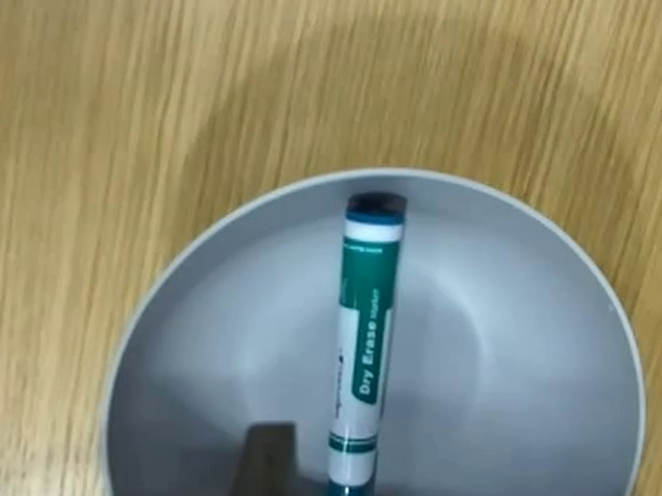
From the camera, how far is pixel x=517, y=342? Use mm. 359
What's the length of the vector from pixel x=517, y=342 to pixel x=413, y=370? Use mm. 39
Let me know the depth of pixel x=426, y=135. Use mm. 359
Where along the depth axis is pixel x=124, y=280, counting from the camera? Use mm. 360
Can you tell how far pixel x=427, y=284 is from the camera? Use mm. 363
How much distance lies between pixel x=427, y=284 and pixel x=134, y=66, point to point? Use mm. 122
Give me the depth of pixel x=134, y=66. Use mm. 347
